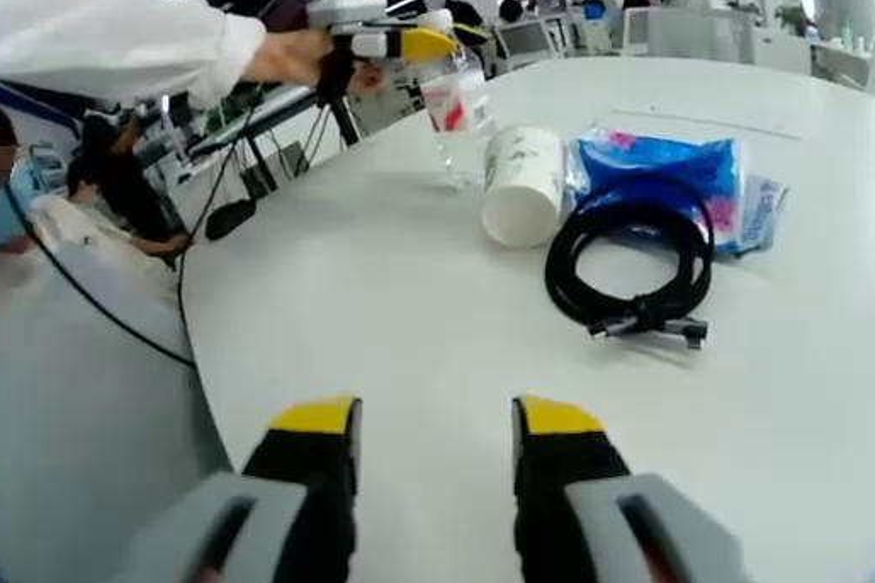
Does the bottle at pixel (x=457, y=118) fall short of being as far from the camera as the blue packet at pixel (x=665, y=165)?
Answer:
no
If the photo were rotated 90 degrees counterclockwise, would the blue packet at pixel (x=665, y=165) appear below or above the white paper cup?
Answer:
above
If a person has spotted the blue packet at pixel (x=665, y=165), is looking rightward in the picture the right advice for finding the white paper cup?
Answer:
no
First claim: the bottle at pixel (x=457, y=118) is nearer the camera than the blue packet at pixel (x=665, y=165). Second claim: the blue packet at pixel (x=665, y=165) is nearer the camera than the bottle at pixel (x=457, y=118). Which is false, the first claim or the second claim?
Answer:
the first claim
